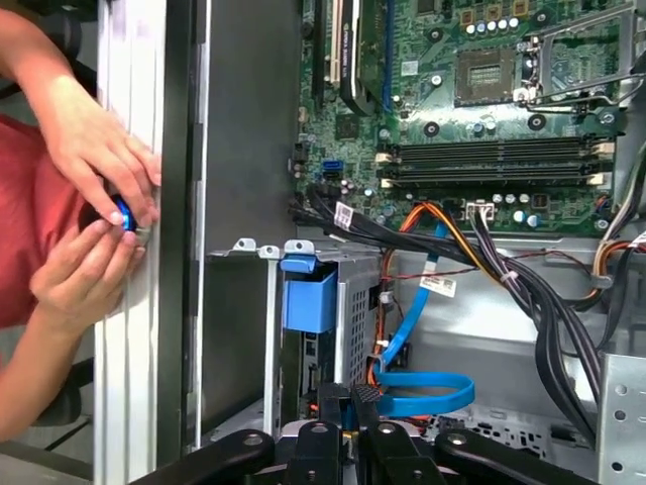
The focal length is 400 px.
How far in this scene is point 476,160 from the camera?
0.300 m

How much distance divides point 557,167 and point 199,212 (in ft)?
0.796

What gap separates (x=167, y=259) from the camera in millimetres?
227

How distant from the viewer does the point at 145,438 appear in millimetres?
476

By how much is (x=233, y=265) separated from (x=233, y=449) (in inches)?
7.49

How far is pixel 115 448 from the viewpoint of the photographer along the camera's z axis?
19.50 inches

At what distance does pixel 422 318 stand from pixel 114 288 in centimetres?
33.9

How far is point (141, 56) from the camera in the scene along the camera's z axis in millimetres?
473

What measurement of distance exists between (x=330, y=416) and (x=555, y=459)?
0.702 feet

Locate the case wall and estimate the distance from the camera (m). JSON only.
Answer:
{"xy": [183, 233], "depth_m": 0.223}

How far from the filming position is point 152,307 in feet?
1.552

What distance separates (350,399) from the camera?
0.149 m

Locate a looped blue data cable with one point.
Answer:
[424, 389]

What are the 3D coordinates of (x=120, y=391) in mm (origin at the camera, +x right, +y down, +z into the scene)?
(-248, 179, 492)

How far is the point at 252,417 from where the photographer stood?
270mm

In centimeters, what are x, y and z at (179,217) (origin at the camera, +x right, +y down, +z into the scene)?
(-7.9, -1.6, 22.4)

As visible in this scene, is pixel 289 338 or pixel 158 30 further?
pixel 158 30

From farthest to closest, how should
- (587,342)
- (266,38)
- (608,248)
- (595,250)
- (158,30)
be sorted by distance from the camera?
1. (158,30)
2. (266,38)
3. (595,250)
4. (608,248)
5. (587,342)

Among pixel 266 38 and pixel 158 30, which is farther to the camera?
pixel 158 30
